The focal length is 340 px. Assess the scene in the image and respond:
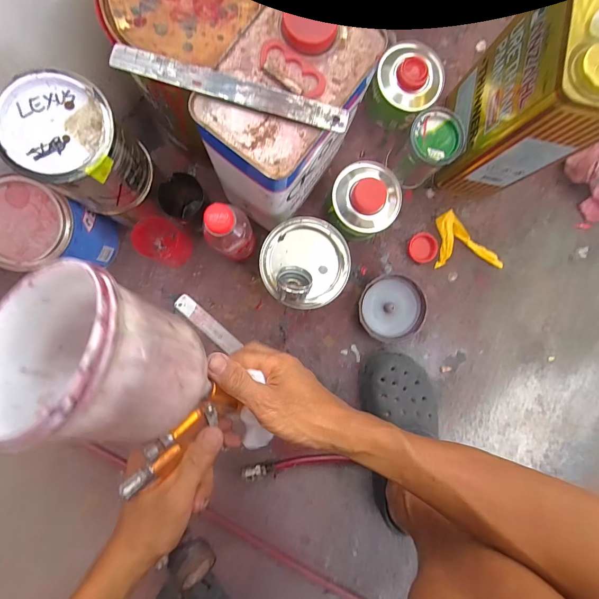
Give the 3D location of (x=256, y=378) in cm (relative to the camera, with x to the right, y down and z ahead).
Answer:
(-4.1, 7.6, 33.0)

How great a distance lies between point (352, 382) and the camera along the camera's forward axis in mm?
550

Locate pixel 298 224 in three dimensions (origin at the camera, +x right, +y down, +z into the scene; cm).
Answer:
(-0.2, -9.2, 41.3)

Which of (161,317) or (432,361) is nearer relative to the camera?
(161,317)

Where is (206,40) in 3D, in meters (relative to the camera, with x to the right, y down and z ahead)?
(-0.092, -0.257, 0.336)

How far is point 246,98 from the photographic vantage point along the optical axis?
0.28 meters

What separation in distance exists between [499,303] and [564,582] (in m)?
0.43

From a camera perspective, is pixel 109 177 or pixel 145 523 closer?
pixel 145 523

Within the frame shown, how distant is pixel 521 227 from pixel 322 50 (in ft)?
1.57

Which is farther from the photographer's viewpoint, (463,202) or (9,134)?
(463,202)

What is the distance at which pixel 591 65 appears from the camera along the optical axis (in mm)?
320

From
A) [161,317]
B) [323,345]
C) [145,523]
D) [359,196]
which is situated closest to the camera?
[161,317]

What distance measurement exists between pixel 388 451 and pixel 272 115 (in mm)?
301

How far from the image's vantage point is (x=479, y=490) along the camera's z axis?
0.25 meters

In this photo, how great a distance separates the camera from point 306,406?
300mm

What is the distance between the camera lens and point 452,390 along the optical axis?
22.12 inches

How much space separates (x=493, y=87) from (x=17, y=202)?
1.955ft

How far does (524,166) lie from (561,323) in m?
0.30

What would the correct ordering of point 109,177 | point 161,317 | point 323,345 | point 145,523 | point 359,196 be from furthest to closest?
point 323,345
point 359,196
point 109,177
point 145,523
point 161,317

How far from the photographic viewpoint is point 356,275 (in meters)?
0.55

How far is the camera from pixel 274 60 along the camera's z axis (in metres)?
0.30

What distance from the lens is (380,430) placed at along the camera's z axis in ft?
0.95

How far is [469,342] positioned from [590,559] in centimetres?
38.3
